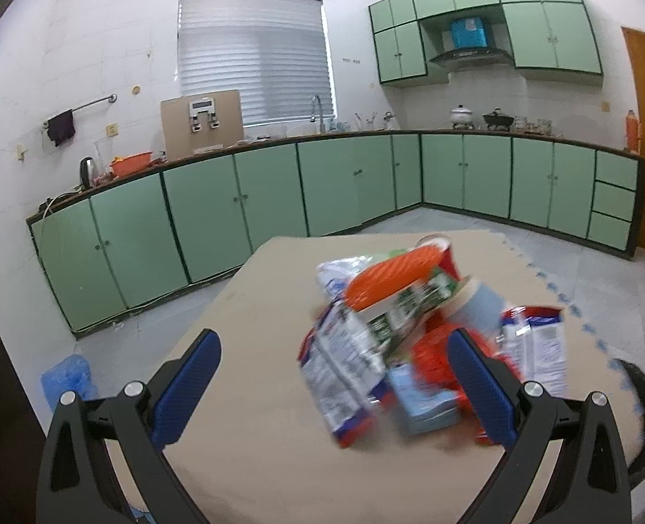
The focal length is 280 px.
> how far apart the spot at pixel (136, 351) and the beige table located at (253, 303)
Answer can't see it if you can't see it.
approx. 43.7 inches
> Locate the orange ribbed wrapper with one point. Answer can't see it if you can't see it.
(387, 279)
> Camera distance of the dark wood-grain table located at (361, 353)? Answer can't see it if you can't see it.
can't see it
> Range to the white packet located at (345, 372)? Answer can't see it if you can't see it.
approx. 9.0 inches
